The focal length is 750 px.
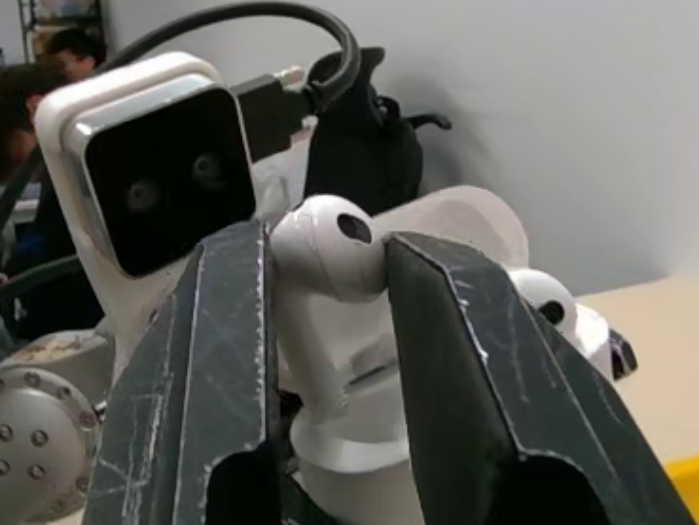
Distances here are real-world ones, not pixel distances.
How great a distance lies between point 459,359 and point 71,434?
0.20m

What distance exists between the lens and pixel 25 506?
25.0 cm

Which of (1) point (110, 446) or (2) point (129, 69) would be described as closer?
(1) point (110, 446)

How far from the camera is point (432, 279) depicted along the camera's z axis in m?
0.08

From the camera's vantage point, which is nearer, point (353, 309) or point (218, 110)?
point (353, 309)

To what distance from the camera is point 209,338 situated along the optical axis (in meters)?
0.07

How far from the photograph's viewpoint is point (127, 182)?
17.4 centimetres

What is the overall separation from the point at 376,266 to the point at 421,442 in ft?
0.08

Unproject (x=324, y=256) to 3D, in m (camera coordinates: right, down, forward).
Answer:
(-0.003, -0.001, 0.100)

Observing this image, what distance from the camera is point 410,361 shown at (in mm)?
92

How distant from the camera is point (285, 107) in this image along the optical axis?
202 millimetres

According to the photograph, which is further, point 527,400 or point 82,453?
point 82,453

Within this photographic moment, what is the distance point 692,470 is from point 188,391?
38.4 centimetres

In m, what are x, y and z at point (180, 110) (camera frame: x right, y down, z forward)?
(-0.040, -0.036, 0.174)

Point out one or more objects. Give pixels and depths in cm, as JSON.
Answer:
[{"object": "earbud", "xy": [324, 234], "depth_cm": 10.1}]

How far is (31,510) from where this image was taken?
0.826ft

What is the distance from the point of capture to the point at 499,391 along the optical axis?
6.7 cm

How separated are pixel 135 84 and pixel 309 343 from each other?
0.09 meters
